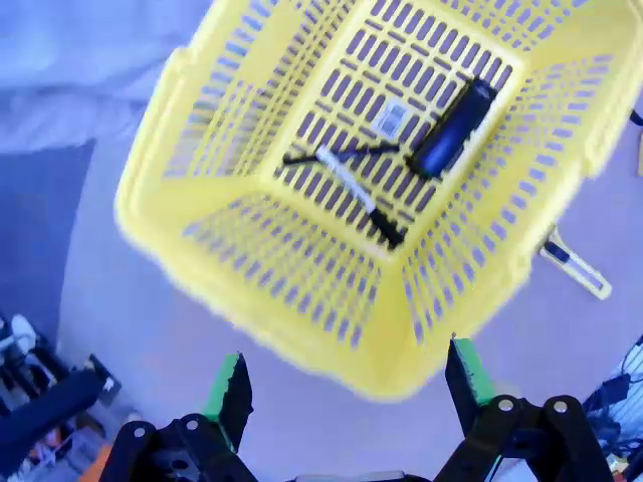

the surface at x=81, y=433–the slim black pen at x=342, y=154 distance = 292.1cm
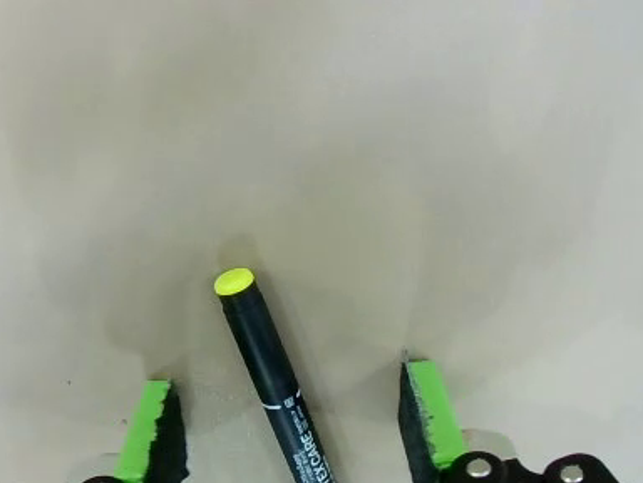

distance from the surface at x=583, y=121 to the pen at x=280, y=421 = 10.2cm
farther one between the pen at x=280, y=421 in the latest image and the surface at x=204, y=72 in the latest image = the pen at x=280, y=421 in the latest image
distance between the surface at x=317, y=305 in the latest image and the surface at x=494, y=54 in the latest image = 7.0cm
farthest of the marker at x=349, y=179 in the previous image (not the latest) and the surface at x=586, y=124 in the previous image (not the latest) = the marker at x=349, y=179 in the previous image (not the latest)
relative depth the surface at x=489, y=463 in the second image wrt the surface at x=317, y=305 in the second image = -3.1cm
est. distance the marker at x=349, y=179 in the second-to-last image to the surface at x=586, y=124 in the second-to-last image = 24.1cm
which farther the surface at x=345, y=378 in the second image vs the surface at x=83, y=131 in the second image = the surface at x=345, y=378 in the second image
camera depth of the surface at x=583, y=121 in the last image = 13.1cm
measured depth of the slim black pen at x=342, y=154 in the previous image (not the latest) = 37.3cm
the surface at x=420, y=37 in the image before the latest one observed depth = 32.7cm
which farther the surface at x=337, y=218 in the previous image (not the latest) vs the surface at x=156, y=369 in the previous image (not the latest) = the surface at x=156, y=369 in the previous image (not the latest)
